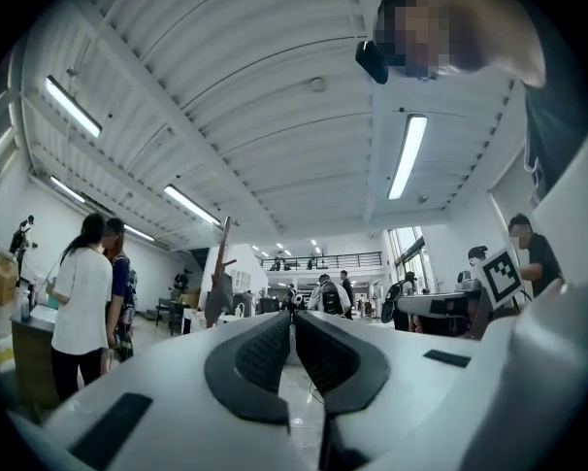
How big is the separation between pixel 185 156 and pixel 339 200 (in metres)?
2.45

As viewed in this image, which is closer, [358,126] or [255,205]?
[358,126]

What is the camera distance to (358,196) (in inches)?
91.14

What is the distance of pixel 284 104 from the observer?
3.632 feet

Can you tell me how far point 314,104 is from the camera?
43.25 inches

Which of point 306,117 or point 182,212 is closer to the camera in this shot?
point 306,117

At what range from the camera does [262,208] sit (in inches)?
105.76

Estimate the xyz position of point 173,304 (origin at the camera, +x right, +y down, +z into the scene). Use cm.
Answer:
(-315.4, 180.6, 294.1)

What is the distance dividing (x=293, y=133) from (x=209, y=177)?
4.628 ft

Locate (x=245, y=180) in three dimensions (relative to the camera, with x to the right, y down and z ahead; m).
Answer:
(-0.735, -0.836, 2.059)

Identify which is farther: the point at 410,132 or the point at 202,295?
the point at 202,295

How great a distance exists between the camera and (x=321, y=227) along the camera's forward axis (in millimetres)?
3152

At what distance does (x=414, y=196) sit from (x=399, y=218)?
62.5 cm

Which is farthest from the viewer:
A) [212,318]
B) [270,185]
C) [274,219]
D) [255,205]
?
[274,219]

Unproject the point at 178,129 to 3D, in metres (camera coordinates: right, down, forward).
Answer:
(-1.176, -1.089, 1.053)

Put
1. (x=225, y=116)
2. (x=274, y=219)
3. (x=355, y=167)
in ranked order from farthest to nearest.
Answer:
(x=274, y=219) > (x=355, y=167) > (x=225, y=116)

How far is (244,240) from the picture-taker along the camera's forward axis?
143.69 inches

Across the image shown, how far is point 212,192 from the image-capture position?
7.474ft

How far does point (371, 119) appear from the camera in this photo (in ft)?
3.82

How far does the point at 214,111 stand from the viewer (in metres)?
1.10

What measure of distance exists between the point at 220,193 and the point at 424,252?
5717 millimetres

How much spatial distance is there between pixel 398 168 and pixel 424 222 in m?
2.03

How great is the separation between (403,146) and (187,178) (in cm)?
285.7
